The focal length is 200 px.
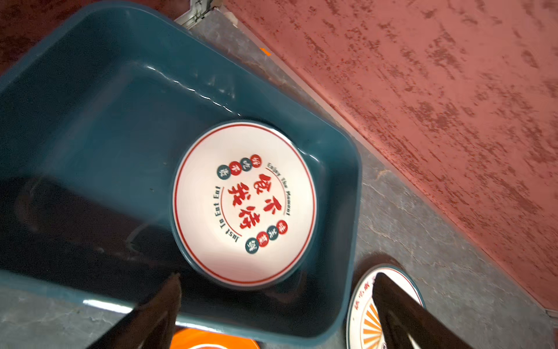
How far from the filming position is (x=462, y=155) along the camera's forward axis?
360 millimetres

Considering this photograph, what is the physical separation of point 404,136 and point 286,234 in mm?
306

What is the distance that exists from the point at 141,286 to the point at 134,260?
4.1 centimetres

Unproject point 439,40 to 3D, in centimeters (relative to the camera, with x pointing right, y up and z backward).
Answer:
(21.6, 16.5, -26.2)

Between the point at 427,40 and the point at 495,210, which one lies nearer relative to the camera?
the point at 427,40

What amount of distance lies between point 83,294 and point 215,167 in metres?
0.154

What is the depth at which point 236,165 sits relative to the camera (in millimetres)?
268

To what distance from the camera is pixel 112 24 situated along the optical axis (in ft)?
0.676

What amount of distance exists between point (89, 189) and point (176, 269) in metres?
0.120

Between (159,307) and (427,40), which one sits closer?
(159,307)

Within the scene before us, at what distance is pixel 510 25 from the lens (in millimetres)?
223

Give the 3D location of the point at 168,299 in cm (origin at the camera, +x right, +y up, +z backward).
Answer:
(-4.7, -5.1, -8.5)

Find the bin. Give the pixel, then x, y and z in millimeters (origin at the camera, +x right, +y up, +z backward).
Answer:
[90,126], at (-208, 48, -218)

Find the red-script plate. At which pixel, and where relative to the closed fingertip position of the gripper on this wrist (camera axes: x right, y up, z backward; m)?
(244, 205), offset (-0.043, 0.011, -0.168)

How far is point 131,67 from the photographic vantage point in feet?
0.806

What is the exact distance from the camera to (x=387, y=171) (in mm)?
419

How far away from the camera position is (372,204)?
0.378m

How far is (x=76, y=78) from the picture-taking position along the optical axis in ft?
0.652

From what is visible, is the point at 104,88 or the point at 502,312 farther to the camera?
the point at 502,312
